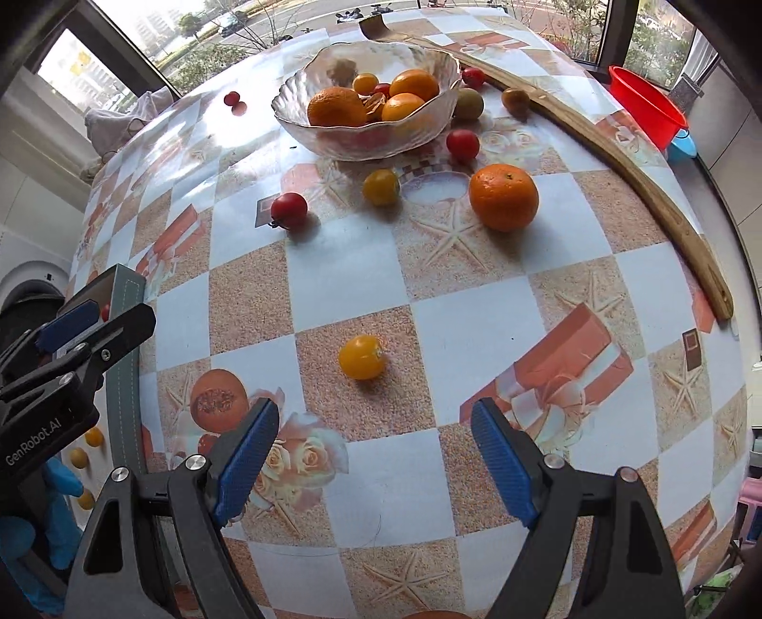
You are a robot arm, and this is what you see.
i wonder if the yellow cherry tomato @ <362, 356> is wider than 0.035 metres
no
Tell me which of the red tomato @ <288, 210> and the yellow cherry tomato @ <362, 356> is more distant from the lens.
That's the red tomato.
